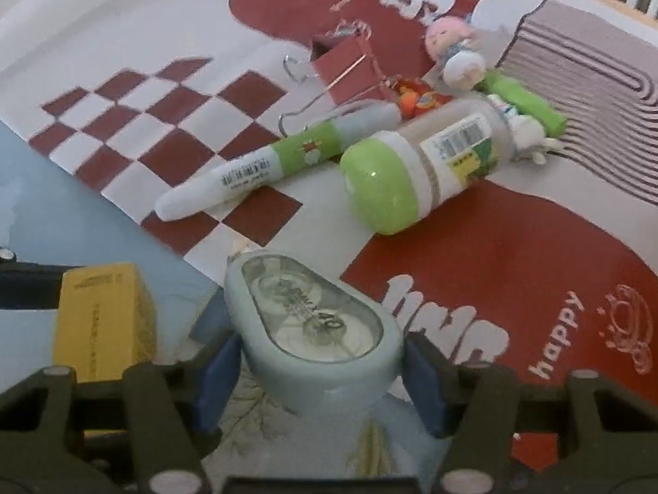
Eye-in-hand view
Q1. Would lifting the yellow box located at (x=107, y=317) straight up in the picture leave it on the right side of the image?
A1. no

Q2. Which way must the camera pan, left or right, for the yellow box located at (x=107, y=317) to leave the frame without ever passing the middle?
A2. right

